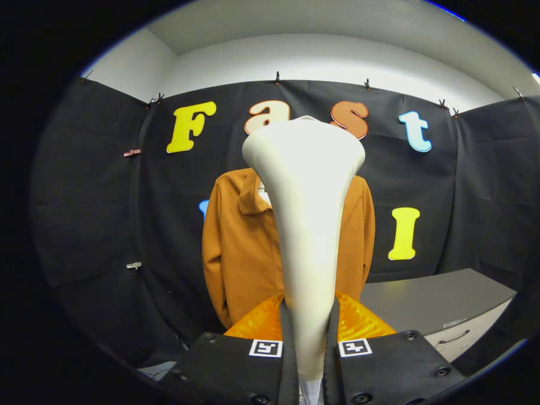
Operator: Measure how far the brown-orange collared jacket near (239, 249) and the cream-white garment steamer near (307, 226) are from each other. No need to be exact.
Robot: 39 centimeters.
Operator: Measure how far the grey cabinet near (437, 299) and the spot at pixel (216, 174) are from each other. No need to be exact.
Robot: 103 centimeters.
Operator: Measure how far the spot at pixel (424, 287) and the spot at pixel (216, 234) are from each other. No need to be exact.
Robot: 64 centimeters.
